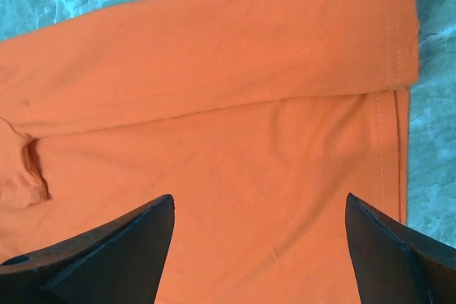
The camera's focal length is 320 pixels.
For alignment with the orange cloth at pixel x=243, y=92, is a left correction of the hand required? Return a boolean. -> True
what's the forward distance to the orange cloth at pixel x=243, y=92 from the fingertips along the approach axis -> 12.8 centimeters.
